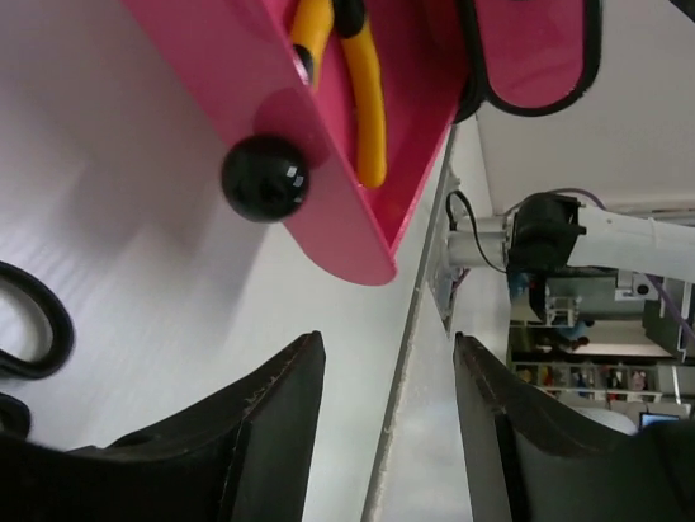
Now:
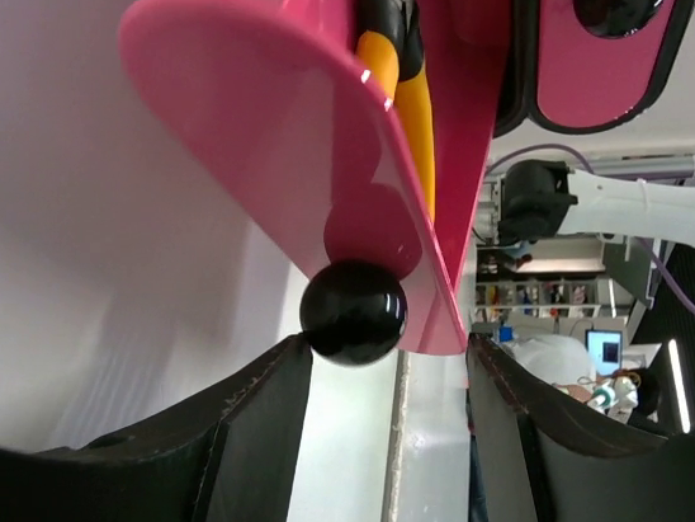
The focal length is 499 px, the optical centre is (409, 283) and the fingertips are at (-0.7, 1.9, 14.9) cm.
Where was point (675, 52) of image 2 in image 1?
[598, 20]
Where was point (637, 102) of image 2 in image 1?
[579, 78]
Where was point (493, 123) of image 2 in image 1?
[456, 107]
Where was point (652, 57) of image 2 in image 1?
[579, 28]
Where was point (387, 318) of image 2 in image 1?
[286, 181]
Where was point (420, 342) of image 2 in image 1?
[347, 261]
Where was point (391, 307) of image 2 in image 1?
[292, 176]
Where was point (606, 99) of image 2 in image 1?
[550, 77]
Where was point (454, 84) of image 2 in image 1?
[423, 74]
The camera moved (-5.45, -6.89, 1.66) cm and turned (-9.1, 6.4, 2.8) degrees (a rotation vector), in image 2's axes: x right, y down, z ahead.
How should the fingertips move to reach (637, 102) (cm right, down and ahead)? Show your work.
In image 1: (579, 78)
Lens distortion: small
Without the rotation = (579, 78) rotated by (9.1, -6.4, -2.8) degrees = (518, -21)
Shift in y = -21 - 102 = -123 px
Pixels from centre = -21 - 283 = -304 px
Depth = (focal length · move down - pixels from centre · move ahead) / shift = (499 · (-6.89) - (-304) · 1.66) / (-123) = (-3438.11 - (-504.64)) / (-123) = -2933.47 / (-123) = 23.8 cm
Right of the camera ≈ 11.0 cm
Down from the camera ≈ -8.8 cm
From the fingertips = (right, down, depth) - fingertips = (11.0, -8.8, 23.8) - (-0.7, 1.9, 14.9) = (11.7, -10.7, 8.9) cm
Is that point where the fingertips would close? no
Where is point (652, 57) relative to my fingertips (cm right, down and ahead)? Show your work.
In image 1: (579, 28)
Lens distortion: small
Without the rotation = (579, 28) rotated by (9.1, -6.4, -2.8) degrees = (517, -79)
Shift in y = -79 - 57 = -136 px
Pixels from centre = -79 - 283 = -362 px
Depth = (focal length · move down - pixels from centre · move ahead) / shift = (499 · (-6.89) - (-362) · 1.66) / (-136) = (-3438.11 - (-600.92)) / (-136) = -2837.19 / (-136) = 20.9 cm
Right of the camera ≈ 10.3 cm
Down from the camera ≈ -9.6 cm
From the fingertips = (right, down, depth) - fingertips = (10.3, -9.6, 20.9) - (-0.7, 1.9, 14.9) = (11.0, -11.5, 6.0) cm
Is that point where the fingertips would close? no
